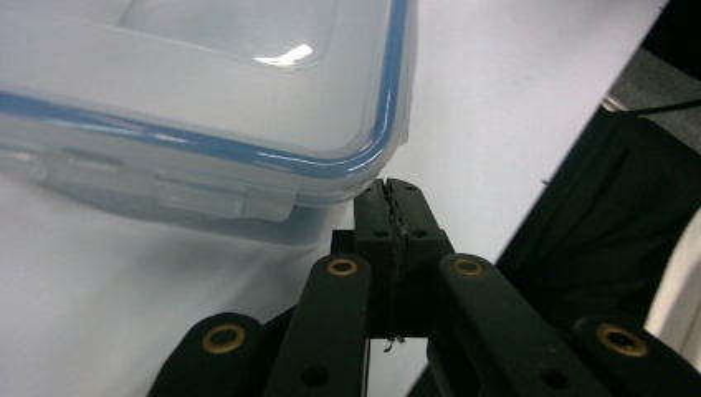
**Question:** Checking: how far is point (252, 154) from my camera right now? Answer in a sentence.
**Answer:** Point (252, 154) appears at a camera distance of 3.1 inches.

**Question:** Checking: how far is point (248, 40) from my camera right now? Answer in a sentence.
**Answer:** Point (248, 40) appears at a camera distance of 7.0 inches.

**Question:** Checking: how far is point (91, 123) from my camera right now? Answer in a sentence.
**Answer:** Point (91, 123) appears at a camera distance of 2.9 inches.

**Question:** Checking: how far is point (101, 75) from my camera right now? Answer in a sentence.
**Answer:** Point (101, 75) appears at a camera distance of 5.9 inches.

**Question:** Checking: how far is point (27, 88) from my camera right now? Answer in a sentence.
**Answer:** Point (27, 88) appears at a camera distance of 5.3 inches.

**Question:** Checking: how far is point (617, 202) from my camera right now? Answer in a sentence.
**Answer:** Point (617, 202) appears at a camera distance of 9.7 inches.

